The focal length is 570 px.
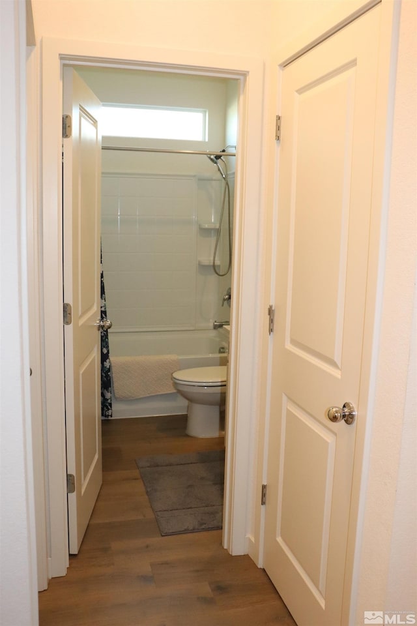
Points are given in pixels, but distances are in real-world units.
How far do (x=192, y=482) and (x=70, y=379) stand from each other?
122 cm

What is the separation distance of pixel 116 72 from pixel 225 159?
109 cm

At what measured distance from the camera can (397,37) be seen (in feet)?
4.71

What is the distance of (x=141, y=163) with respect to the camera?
4.65m

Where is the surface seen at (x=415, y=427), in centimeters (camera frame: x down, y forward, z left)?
(28, 141, -51)

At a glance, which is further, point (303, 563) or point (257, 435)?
point (257, 435)

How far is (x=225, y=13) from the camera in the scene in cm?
231

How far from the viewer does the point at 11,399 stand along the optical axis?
1282 millimetres

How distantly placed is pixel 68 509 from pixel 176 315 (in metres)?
2.55

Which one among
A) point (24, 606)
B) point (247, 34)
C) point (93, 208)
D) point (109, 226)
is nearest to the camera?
point (24, 606)

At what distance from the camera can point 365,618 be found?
1585mm

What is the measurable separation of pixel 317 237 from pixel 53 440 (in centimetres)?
135

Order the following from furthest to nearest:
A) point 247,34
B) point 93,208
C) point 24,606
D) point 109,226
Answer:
1. point 109,226
2. point 93,208
3. point 247,34
4. point 24,606

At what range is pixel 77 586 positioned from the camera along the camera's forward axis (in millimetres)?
2348

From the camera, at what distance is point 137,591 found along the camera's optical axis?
2318 mm

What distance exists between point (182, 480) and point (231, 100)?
297cm

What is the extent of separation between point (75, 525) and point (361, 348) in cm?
160

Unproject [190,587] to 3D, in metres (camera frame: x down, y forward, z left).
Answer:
(1.13, 2.36, 0.07)

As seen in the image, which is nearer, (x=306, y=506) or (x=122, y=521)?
(x=306, y=506)

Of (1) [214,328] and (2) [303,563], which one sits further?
(1) [214,328]

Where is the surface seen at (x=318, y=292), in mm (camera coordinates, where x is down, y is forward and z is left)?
(-69, 1932, -374)

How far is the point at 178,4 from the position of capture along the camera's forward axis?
226cm

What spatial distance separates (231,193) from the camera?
4680mm
